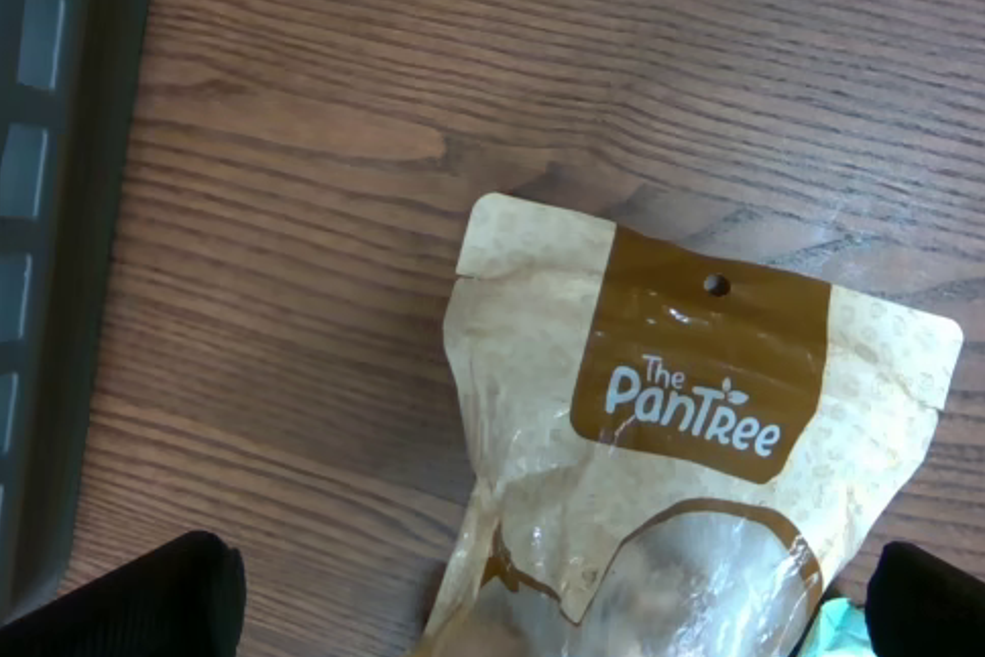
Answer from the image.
If I draw an arrow from the brown PanTree pouch near (701, 395) to the gripper, does it point right or left?
=> left
If you had to nudge the brown PanTree pouch near (701, 395) out of the gripper's reach, which direction, right or left, in the camera frame would you nudge it?
=> right
